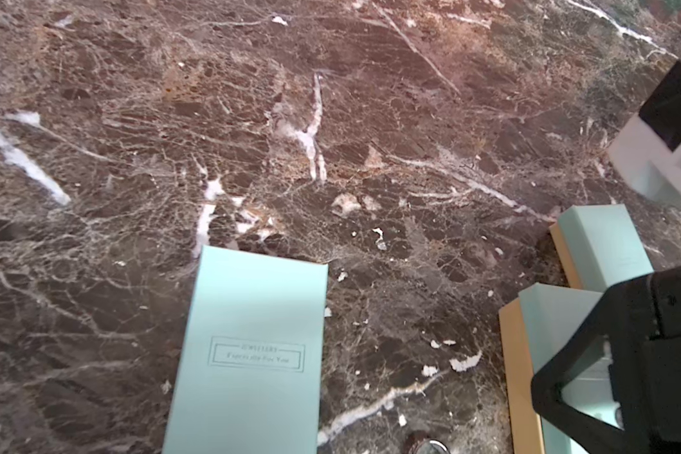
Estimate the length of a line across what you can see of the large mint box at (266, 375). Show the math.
Real span: about 5.0 cm
Edge pixels: (179, 362), (319, 384)
Span in the image = sqrt((319 - 179)^2 + (384 - 362)^2) = 142 px
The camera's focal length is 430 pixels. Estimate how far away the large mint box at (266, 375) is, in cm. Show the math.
Depth = focal length * real span / span in the image = 430 * 5.0 / 142 = 15.1 cm
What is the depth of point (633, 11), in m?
0.503
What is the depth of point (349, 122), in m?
0.263
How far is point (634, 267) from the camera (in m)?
0.274
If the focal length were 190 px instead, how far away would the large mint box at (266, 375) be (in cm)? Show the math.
Depth = focal length * real span / span in the image = 190 * 5.0 / 142 = 6.7 cm
